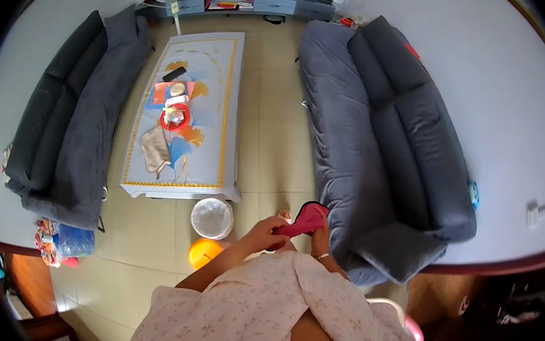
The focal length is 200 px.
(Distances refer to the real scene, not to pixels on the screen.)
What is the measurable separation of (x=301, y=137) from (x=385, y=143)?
0.704m

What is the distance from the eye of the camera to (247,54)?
1810mm

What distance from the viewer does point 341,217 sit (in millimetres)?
1009

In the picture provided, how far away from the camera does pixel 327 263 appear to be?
0.452 meters

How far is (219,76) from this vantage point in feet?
3.737

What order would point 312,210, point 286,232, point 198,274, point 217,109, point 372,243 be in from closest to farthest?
point 198,274, point 286,232, point 312,210, point 372,243, point 217,109

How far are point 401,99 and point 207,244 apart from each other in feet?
4.954

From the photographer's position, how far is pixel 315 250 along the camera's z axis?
473 millimetres

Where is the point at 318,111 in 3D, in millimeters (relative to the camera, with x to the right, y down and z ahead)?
(324, -410, 1307)

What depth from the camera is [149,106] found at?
1004 millimetres

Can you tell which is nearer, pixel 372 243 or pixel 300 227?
pixel 300 227

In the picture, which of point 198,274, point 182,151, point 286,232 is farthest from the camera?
point 182,151

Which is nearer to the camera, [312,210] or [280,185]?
[312,210]

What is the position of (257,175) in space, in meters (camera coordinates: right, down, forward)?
(-0.112, 0.039, 1.452)

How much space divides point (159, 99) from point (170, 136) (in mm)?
302

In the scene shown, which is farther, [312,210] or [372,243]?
[372,243]

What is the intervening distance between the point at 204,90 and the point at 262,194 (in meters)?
0.804

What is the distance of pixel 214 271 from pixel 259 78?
171.7 centimetres

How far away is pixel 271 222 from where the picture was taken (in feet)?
1.562

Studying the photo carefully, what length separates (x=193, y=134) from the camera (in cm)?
98.3

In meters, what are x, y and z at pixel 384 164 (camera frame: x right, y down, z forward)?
(0.691, -0.038, 1.073)

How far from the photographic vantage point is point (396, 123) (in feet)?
3.397

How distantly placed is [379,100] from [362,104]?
147 mm
